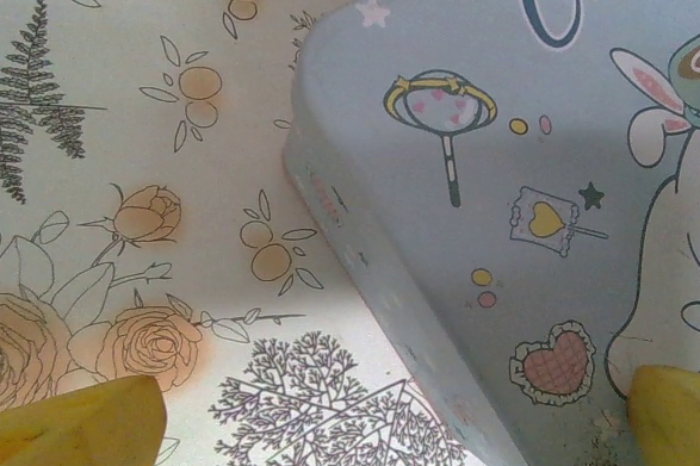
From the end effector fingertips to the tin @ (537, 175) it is 0.052m.
